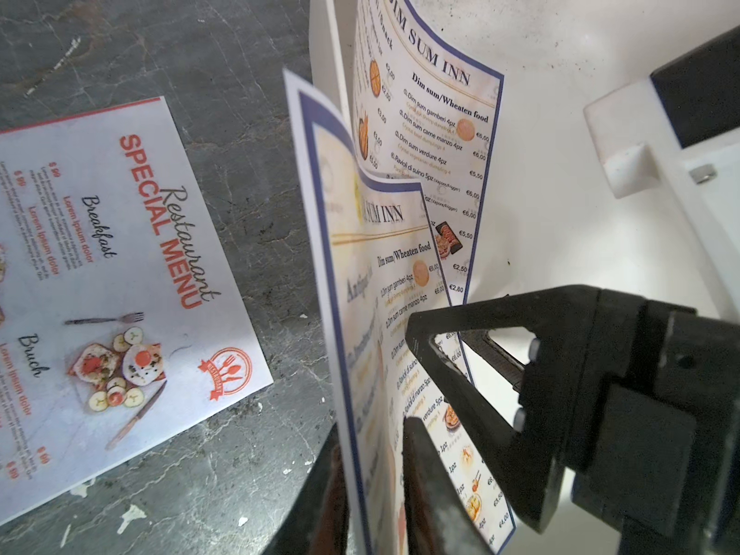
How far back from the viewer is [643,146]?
3.95 inches

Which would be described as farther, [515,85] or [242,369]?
[515,85]

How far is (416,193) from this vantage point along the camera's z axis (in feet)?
0.58

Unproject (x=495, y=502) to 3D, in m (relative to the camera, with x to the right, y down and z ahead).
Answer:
(0.073, 0.122, 0.183)

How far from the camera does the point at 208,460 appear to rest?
0.488 ft

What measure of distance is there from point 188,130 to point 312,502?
0.526 ft

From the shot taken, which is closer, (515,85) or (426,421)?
(426,421)

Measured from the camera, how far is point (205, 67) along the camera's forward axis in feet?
0.51

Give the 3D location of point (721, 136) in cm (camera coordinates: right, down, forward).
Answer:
(10.6, -4.0, 8.9)

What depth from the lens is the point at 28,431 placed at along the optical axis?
131 mm

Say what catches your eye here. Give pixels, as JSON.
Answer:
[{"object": "Dim Sum Inn menu", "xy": [366, 298]}]

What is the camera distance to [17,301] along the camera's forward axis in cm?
13.2

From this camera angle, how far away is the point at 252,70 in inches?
6.39

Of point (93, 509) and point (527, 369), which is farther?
point (93, 509)

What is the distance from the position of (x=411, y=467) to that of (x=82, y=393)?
144 millimetres

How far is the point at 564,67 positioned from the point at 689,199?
179mm

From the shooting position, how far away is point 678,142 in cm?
9.5

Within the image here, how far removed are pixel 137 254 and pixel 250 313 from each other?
0.06 metres
